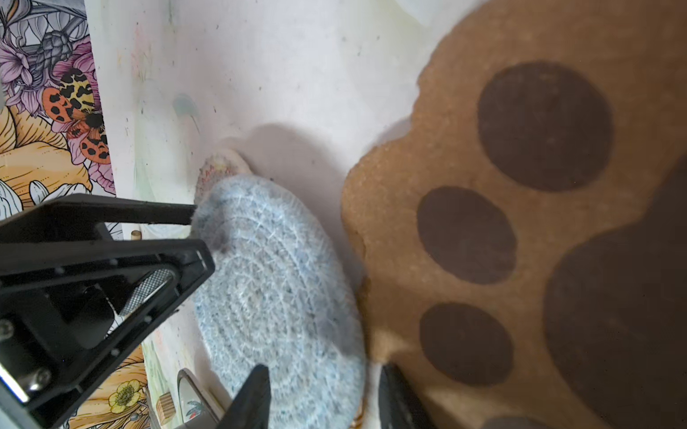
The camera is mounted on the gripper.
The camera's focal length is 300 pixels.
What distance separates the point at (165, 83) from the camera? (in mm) 225
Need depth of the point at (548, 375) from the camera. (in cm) 6.5
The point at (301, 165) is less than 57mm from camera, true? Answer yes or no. no
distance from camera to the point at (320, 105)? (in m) 0.108
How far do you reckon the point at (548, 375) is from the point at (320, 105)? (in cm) 9.5
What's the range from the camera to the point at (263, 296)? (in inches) 4.7
